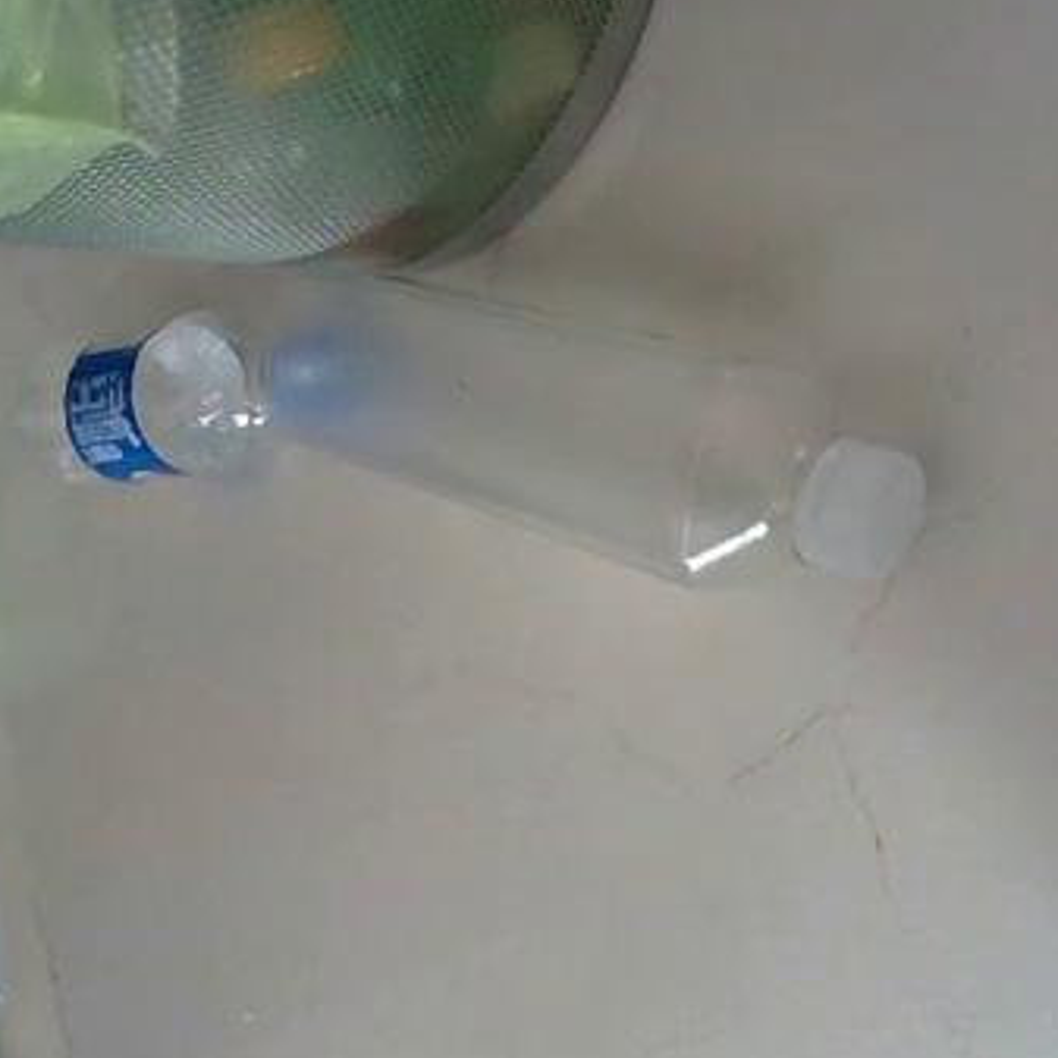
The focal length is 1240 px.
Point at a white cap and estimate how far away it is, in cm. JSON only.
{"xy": [861, 497], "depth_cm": 27.7}
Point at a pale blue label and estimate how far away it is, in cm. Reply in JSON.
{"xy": [102, 419], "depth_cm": 45.3}
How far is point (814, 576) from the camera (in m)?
0.33
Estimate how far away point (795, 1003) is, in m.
0.34
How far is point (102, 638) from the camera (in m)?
0.57
